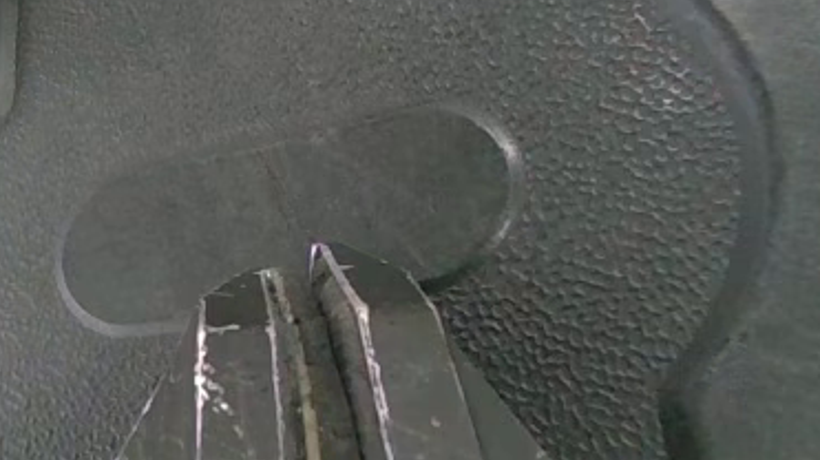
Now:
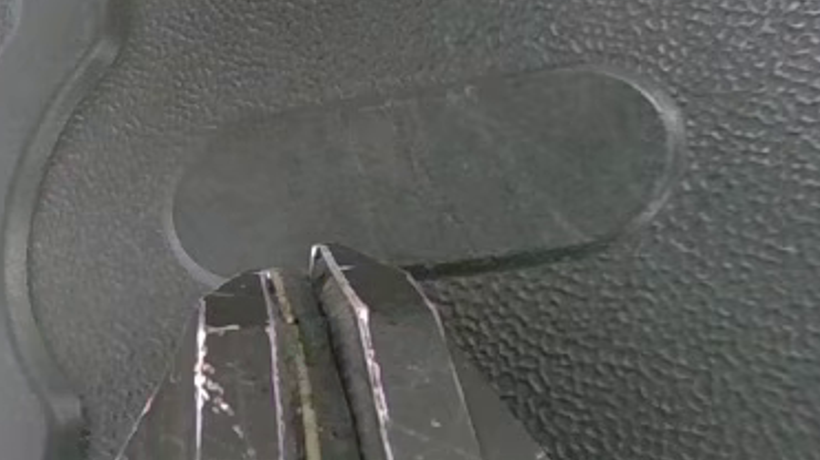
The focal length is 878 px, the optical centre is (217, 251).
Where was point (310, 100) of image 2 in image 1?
[185, 150]
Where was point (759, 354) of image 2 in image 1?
[588, 375]
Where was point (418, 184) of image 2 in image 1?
[284, 227]
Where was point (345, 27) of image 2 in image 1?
[216, 77]
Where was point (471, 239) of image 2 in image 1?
hidden
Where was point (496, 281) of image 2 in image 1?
hidden
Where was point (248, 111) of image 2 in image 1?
[129, 164]
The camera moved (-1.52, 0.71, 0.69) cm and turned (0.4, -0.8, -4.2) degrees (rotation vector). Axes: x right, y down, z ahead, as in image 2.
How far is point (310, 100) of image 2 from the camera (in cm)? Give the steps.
Match in image 1: (185, 150)
Lens distortion: small
With the camera's turn undone = (185, 150) rotated by (-0.4, 0.8, 4.2) degrees = (205, 155)
Parallax in x = 205 - 310 = -105 px
Pixels from centre = 205 - 217 = -12 px
Depth = (focal length * move right - pixels from centre * move ahead) / parallax = (878 * (-1.52) - (-12) * 0.69) / (-105) = (-1334.56 - (-8.28)) / (-105) = -1326.28 / (-105) = 12.6 cm
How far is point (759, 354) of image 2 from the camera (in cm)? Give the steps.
Match in image 1: (588, 375)
Lens distortion: small
With the camera's turn undone = (588, 375) rotated by (-0.4, 0.8, 4.2) degrees = (593, 410)
Parallax in x = 593 - 759 = -166 px
Pixels from centre = 593 - 217 = 376 px
Depth = (focal length * move right - pixels from centre * move ahead) / parallax = (878 * (-1.52) - 376 * 0.69) / (-166) = (-1334.56 - 259.44) / (-166) = -1594 / (-166) = 9.6 cm
